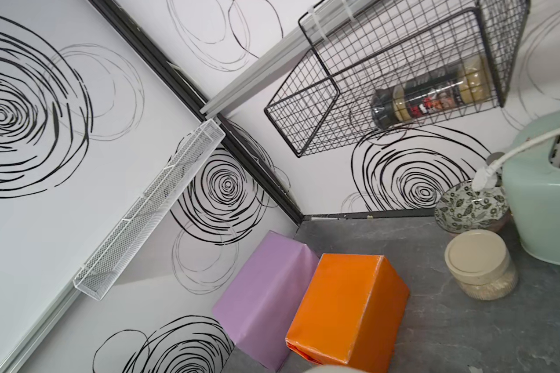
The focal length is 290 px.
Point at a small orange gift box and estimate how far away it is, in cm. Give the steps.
Position in the image: (343, 331)
Endpoints: (304, 296), (399, 323)
Span in the image = √((399 - 304)² + (323 - 296)²) = 99 px
Physical span ≈ 16.9 cm
Distance from the camera = focal length × physical span / span in the image = 290 × 16.9 / 99 = 49.5 cm
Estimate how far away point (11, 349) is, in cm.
56.8
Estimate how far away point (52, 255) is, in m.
0.610
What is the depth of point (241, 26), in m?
0.561
